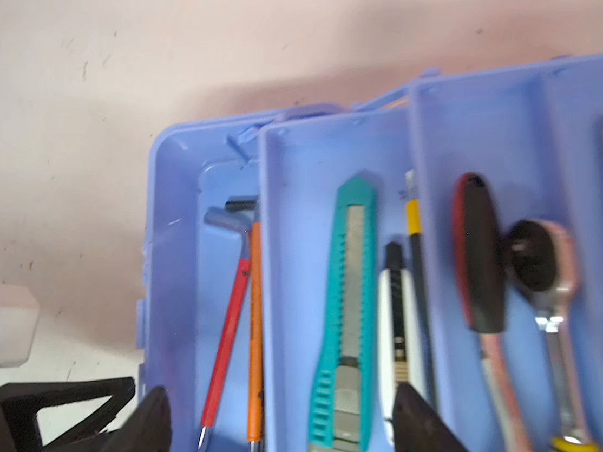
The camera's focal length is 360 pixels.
(1) Is the claim 'the blue tray at (510, 125) is not on the left side of the photo' correct?
Solution: yes
(2) Is the teal utility knife at (345, 378) in the direction the gripper goes when it moves right in the camera image?
Solution: yes
(3) Should someone behind the camera, looking the same way, grab the blue tray at (510, 125) with their left or right hand if they want to reach across their body?
Solution: left
